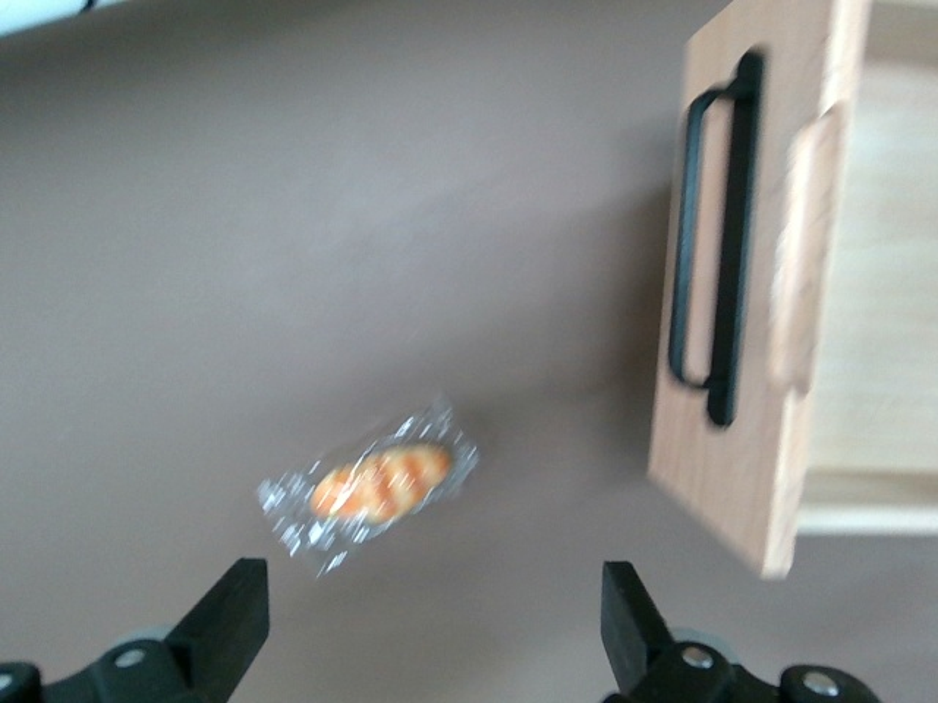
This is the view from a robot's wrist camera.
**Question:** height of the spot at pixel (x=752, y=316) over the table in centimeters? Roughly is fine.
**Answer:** about 24 centimetres

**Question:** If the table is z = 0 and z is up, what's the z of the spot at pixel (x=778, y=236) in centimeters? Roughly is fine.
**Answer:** about 26 centimetres

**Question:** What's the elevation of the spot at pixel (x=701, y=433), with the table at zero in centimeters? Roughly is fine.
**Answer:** about 20 centimetres

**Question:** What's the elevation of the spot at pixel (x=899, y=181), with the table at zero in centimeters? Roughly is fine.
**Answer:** about 14 centimetres

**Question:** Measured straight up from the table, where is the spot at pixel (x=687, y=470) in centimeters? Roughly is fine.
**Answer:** about 18 centimetres

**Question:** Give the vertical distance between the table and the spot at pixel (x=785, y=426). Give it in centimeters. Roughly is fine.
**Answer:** about 28 centimetres

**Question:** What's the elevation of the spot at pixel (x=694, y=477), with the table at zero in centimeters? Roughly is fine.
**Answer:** about 19 centimetres

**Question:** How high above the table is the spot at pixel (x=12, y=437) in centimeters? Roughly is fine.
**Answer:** about 0 centimetres

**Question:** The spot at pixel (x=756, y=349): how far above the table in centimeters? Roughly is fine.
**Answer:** about 25 centimetres

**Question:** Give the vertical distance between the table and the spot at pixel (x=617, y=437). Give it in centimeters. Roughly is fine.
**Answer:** about 0 centimetres

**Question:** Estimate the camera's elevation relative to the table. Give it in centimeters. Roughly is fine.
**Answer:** about 53 centimetres

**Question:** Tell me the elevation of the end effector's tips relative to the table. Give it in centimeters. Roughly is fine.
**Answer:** about 38 centimetres

